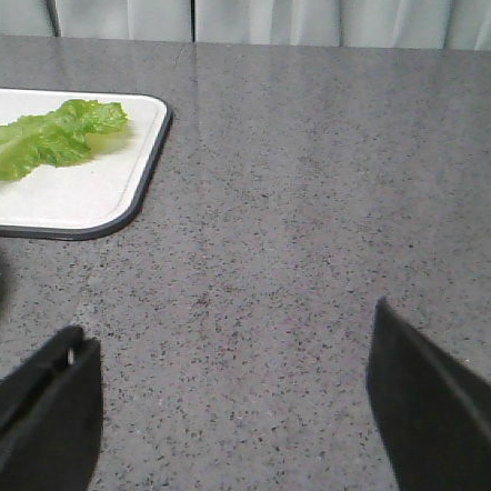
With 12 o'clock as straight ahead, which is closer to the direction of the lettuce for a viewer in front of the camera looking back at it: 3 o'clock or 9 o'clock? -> 3 o'clock
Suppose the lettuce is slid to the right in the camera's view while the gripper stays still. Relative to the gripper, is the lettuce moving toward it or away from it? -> toward it
